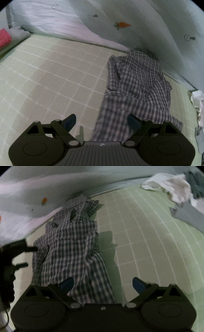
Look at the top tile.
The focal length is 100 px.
**Question:** What's the depth of pixel (164, 153) in this frame? Measure in centimeters.
**Answer:** ~4.0 cm

**Question:** I want the one farther from the camera, the green gridded mattress at (57, 76) or pixel (43, 106).
**Answer:** the green gridded mattress at (57, 76)

**Question:** Depth of the checked shirt at (137, 89) from the viewer? Measure in centimeters.
**Answer:** ~25.1 cm

**Question:** Which one is less deep in the scene, pixel (159, 18) or the carrot-print sheet at (153, 25)?
**Answer:** pixel (159, 18)

**Question:** Pick the nearer of pixel (81, 102) and pixel (59, 64).
**Answer:** pixel (81, 102)

**Question:** depth from camera for pixel (113, 122)
Measure in centimeters.
**Answer:** ~20.6 cm

